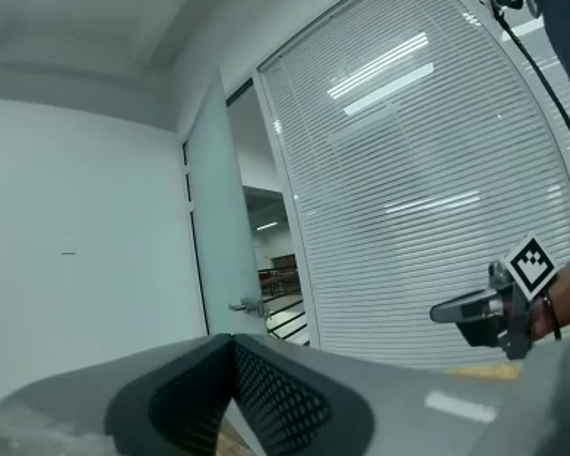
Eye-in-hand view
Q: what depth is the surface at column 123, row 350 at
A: About 102.5 centimetres.
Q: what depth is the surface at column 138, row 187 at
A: About 133.1 centimetres.
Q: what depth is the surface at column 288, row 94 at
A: About 111.5 centimetres.
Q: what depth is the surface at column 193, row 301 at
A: About 150.6 centimetres.
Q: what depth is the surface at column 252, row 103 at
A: About 139.5 centimetres.
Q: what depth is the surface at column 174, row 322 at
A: About 135.1 centimetres.
